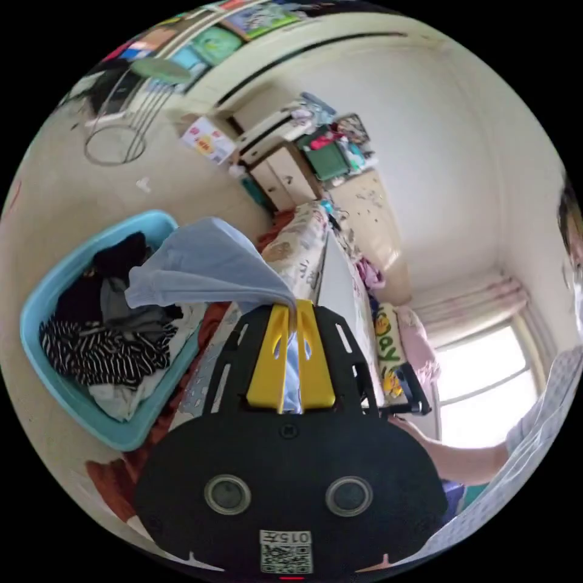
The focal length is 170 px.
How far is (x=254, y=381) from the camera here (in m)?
0.067

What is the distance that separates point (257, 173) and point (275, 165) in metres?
0.170

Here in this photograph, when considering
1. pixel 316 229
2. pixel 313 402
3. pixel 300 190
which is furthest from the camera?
pixel 300 190

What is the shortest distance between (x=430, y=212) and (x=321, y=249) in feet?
5.708

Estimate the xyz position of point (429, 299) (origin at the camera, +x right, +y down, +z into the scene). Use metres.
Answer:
(1.941, 0.029, 1.977)

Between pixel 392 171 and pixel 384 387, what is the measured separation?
2.133 m

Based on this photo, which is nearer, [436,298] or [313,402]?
[313,402]

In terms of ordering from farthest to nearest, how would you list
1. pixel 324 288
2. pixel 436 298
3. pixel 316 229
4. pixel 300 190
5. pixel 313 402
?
pixel 436 298 > pixel 300 190 > pixel 316 229 > pixel 324 288 > pixel 313 402

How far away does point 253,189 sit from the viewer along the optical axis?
4.033ft

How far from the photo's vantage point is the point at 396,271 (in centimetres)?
202.8

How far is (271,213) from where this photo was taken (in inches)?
54.67

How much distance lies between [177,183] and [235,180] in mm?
550

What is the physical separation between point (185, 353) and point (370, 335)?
4.428 ft

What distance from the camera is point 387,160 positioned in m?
1.232

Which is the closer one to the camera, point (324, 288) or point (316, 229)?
point (324, 288)

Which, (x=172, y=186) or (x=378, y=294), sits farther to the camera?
(x=378, y=294)

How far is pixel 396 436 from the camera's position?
0.134ft

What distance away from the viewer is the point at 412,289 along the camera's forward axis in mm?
2163

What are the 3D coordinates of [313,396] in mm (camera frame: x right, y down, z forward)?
(8, 41, 63)

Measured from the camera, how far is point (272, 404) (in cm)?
6.0

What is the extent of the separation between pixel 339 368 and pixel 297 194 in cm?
142.8

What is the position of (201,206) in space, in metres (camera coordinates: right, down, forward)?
(-0.535, -0.532, 0.823)

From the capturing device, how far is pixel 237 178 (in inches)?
45.38
